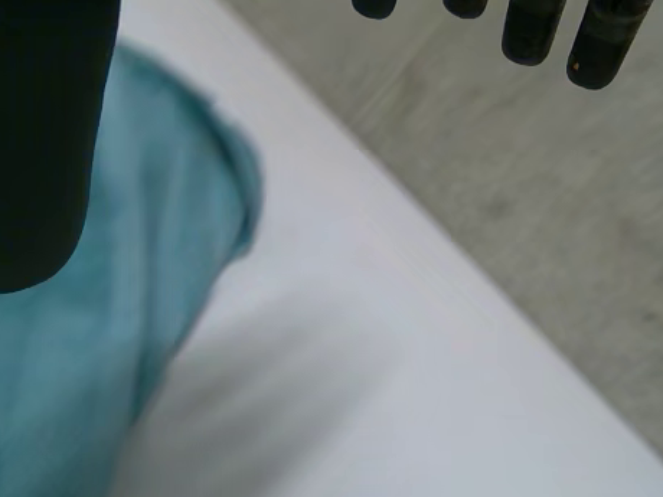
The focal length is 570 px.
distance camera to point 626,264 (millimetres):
610
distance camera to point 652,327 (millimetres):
612
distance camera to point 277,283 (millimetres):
446
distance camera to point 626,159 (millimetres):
584
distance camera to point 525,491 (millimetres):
452
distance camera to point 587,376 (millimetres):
662
